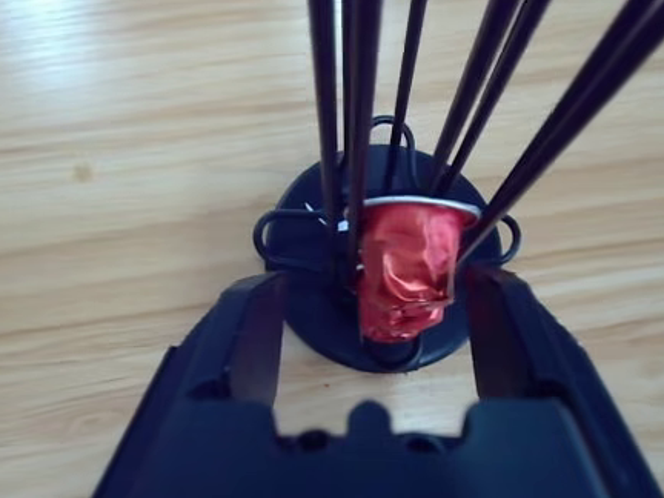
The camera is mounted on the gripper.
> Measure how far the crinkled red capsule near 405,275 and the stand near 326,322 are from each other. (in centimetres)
9.8
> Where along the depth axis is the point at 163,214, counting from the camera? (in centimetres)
22.8
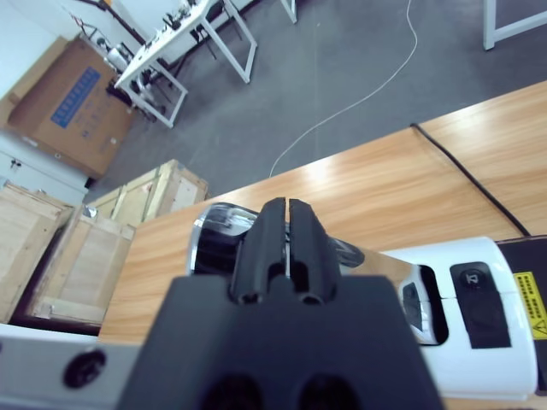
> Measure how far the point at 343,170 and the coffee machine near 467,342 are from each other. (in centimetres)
41.7
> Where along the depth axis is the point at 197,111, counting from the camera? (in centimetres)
303.0
